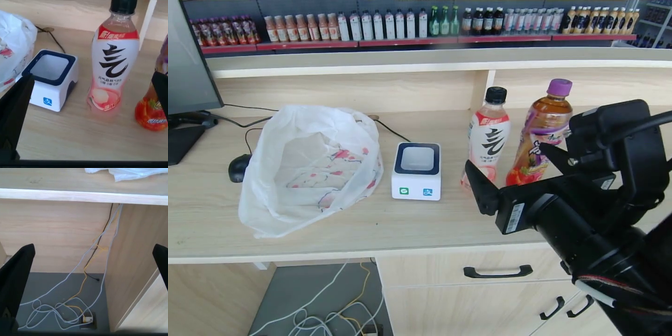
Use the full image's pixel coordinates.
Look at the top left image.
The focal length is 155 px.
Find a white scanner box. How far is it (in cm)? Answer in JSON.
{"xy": [50, 79], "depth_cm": 29.4}
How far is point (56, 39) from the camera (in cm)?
54.5
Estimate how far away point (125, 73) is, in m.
0.223
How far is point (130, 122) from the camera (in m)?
0.300
